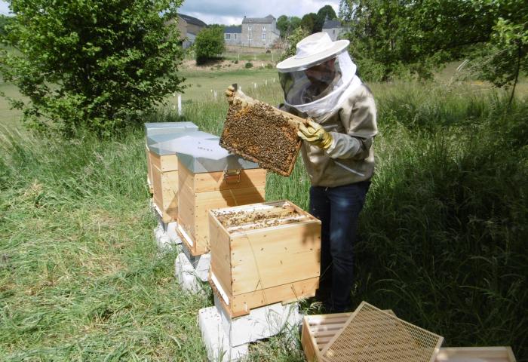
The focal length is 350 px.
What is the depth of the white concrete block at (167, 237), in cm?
359.6
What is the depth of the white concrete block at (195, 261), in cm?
286.1
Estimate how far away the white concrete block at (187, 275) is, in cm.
297.5
